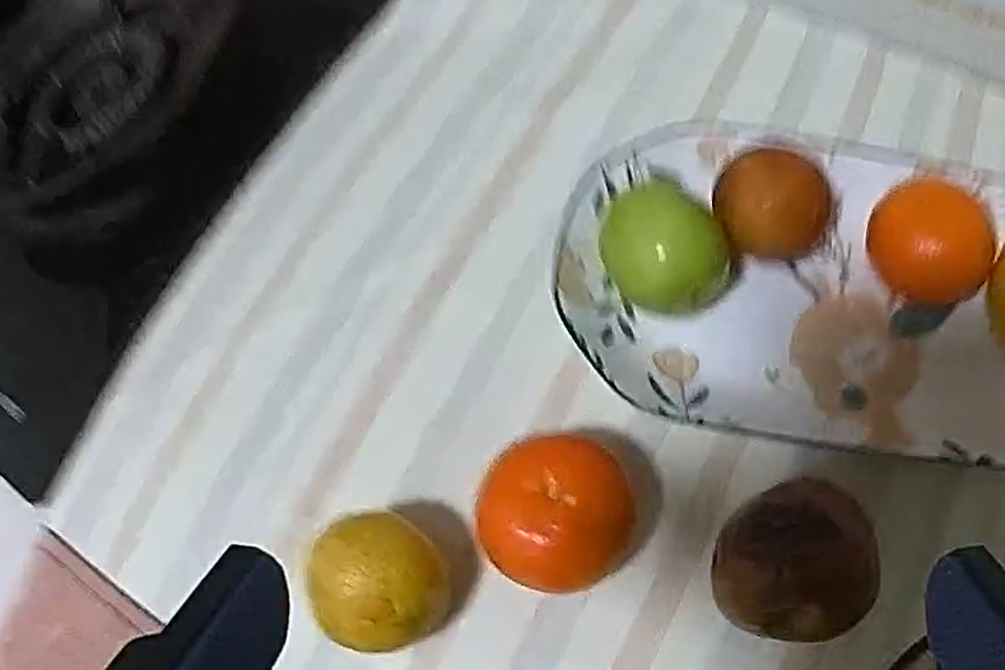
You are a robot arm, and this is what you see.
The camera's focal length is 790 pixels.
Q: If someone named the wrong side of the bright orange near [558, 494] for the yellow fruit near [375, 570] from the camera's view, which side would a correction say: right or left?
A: Left.
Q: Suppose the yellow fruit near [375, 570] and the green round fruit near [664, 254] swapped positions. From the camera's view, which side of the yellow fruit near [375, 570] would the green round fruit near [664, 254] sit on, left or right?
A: Left.
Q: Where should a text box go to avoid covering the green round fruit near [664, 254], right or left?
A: Left.
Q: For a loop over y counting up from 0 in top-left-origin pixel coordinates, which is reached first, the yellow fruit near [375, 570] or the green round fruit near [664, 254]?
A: The green round fruit.
